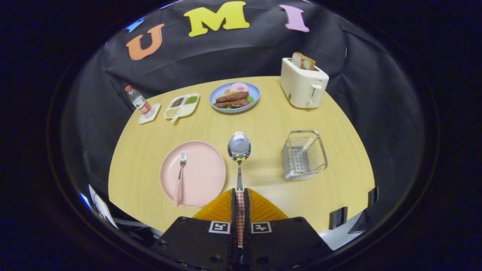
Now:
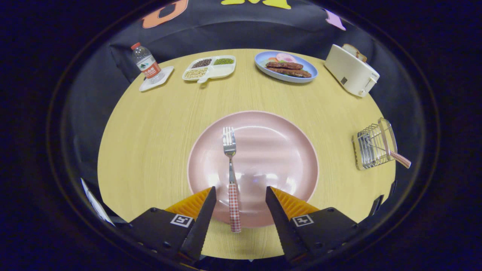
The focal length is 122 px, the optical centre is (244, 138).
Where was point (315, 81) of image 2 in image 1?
[257, 105]
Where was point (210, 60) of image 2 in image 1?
[183, 99]
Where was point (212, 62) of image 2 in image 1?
[184, 101]
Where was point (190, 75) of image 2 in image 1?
[169, 113]
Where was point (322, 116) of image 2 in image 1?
[252, 137]
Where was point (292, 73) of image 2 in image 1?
[232, 105]
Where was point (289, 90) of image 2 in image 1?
[229, 120]
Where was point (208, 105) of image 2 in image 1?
[176, 137]
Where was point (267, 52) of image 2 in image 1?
[223, 86]
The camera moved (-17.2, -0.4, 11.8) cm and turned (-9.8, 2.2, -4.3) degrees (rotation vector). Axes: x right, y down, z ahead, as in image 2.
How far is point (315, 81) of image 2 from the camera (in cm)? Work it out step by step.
In image 1: (257, 105)
Lens distortion: too large to triangulate
Depth by eye ≈ 29.7 cm
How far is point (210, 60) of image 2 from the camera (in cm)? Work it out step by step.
In image 1: (183, 99)
Lens distortion: too large to triangulate
Depth by eye ≈ 31.7 cm
